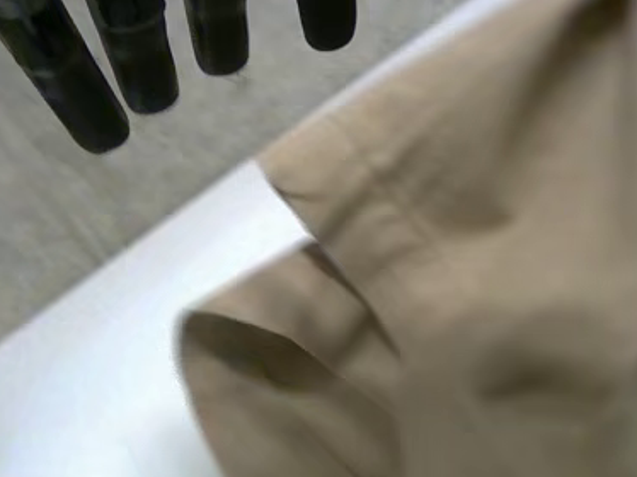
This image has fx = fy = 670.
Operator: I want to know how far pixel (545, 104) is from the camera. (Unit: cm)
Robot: Depth: 20.6 centimetres.
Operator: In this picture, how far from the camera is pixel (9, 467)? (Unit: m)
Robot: The depth is 0.316 metres.
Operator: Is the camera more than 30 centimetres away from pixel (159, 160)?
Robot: Yes.
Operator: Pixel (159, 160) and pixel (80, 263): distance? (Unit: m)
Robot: Close to 0.118 metres.
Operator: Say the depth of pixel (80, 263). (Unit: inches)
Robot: It's about 23.3 inches away.
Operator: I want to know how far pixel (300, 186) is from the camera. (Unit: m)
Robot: Roughly 0.221 metres from the viewpoint.
